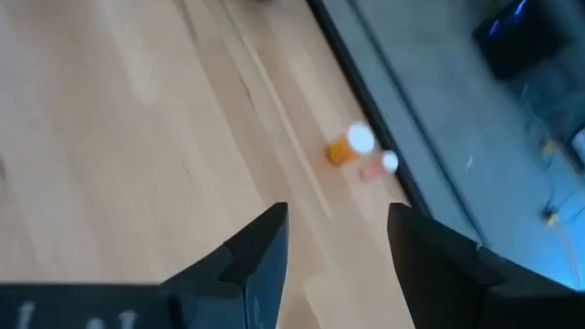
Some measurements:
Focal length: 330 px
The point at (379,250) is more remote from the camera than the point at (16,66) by 127 mm.
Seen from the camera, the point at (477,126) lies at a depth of 2210 mm.
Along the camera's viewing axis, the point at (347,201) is 494 mm out.
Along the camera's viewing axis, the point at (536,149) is 2459 mm out.
